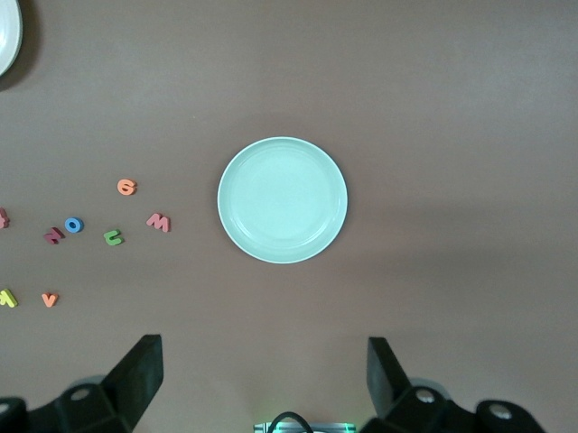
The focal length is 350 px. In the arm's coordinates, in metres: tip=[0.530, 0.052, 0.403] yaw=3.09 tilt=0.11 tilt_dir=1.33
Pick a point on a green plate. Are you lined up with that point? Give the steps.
Green plate: at (282, 199)
Going straight down, the gripper lands at: (286, 199)
Offset right in the image ≈ -0.007 m
Offset up in the image ≈ 0.001 m
Image right, in the arm's axes = (cos(yaw), sin(yaw)) = (cos(3.09), sin(3.09)) = (-0.999, 0.052)
Image up, in the arm's axes = (-sin(yaw), cos(yaw)) = (-0.052, -0.999)
Move = offset right · image right + offset up · image up = -0.007 · (-0.999, 0.052) + 0.001 · (-0.052, -0.999) = (0.007, -0.001) m
New position = tip + move = (0.530, 0.052) + (0.007, -0.001) = (0.537, 0.051) m
Distance to move = √(0.007² + (-0.001)²) = 0.007 m
Lined up (within 0.02 m)? 0.007 < 0.02, so yes
